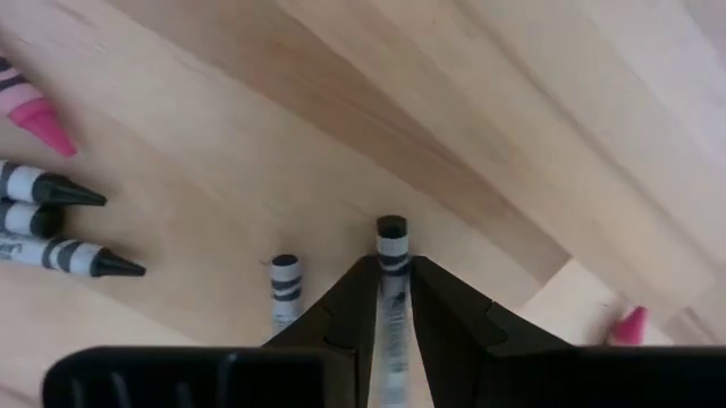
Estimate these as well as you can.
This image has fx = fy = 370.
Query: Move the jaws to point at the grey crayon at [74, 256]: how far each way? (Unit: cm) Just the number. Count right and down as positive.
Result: (-8.2, -1.2)
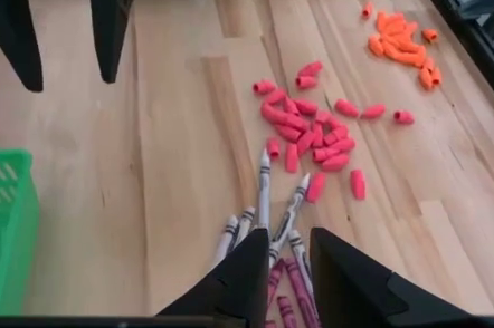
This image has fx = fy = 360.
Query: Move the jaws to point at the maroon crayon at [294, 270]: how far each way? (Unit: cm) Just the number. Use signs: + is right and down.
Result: (1.6, 10.2)
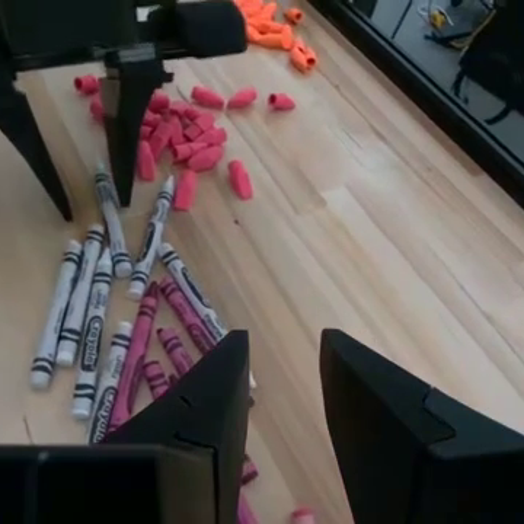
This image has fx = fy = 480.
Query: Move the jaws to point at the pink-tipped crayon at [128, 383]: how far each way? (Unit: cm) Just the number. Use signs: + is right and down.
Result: (-6.3, 6.8)
